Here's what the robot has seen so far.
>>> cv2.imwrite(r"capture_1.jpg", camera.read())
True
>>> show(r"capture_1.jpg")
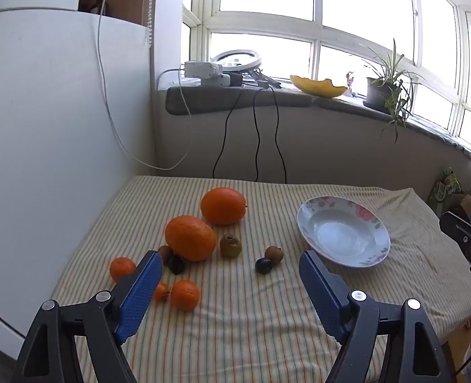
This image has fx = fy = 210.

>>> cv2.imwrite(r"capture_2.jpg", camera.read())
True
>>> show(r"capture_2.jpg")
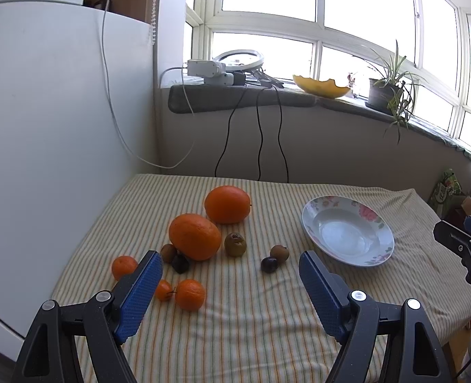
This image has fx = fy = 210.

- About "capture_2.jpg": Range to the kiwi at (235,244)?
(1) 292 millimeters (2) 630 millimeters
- (1) 292 millimeters
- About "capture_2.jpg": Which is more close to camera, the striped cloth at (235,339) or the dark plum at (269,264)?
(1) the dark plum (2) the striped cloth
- (2) the striped cloth
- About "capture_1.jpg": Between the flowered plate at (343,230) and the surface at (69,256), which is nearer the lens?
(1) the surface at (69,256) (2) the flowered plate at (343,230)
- (1) the surface at (69,256)
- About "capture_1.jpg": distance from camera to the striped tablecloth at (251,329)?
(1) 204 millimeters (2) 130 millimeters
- (1) 204 millimeters
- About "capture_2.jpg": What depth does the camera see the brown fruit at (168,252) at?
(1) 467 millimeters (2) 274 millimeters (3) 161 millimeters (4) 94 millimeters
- (2) 274 millimeters
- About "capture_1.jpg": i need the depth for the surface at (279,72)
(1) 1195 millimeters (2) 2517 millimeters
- (1) 1195 millimeters
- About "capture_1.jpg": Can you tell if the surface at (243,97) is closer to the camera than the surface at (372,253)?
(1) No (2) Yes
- (1) No
